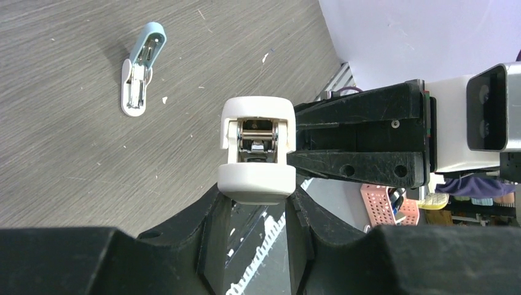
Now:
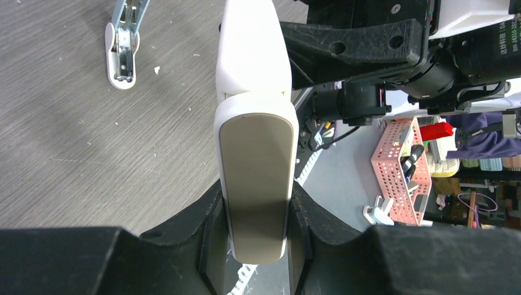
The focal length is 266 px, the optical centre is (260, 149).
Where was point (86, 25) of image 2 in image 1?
[107, 60]
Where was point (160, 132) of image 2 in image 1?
[162, 156]
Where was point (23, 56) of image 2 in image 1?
[50, 85]
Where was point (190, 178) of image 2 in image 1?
[187, 200]
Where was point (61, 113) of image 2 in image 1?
[77, 136]
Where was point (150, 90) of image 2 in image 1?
[157, 118]
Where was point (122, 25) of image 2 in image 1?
[138, 61]
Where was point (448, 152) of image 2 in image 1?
[438, 185]
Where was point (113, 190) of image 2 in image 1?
[116, 208]
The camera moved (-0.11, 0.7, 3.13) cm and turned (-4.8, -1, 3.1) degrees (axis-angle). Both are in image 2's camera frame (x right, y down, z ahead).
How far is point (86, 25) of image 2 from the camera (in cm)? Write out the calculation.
In image 1: (107, 60)
Lens distortion: small
With the camera's turn undone = (107, 60) rotated by (4.8, 1, -3.1) degrees = (103, 44)
Parallax in y = 44 - 25 = 19 px
Pixels from centre = 44 - 149 = -105 px
Depth = (focal length * move down - pixels from centre * move ahead) / parallax = (266 * 0.7 - (-105) * 3.13) / 19 = (186.2 - (-328.65)) / 19 = 514.85 / 19 = 27.1 cm
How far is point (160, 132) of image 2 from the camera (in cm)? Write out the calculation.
In image 1: (162, 156)
Lens distortion: small
With the camera's turn undone = (162, 156) rotated by (4.8, 1, -3.1) degrees = (167, 139)
Parallax in x = 167 - 160 = 7 px, too small to triangulate
Depth ≈ 32.7 cm
